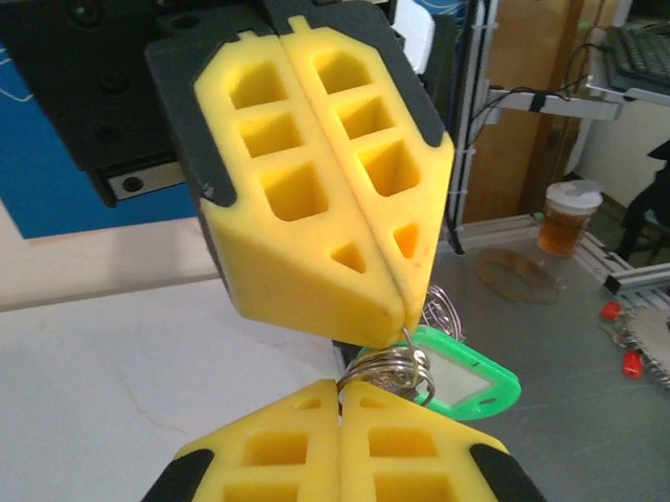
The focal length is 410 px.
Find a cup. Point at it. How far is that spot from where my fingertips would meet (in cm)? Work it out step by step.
Where the fingertips would meet: pixel (342, 403), depth ≈ 9.4 cm
Cup: pixel (573, 201), depth ≈ 73.9 cm
Forward = object depth - fingertip depth = 73.9 - 9.4 = 64.5 cm
Right of the fingertips ≈ 42.8 cm
Down from the fingertips ≈ -12.4 cm
Straight-line distance = sqrt(forward^2 + right^2 + down^2) = sqrt(64.5^2 + 42.8^2 + (-12.4)^2) = 78.4 cm
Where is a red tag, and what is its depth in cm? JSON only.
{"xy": [631, 368], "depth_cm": 59.0}
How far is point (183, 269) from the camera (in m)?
0.809
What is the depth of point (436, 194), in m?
0.077
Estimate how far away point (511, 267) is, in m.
0.788
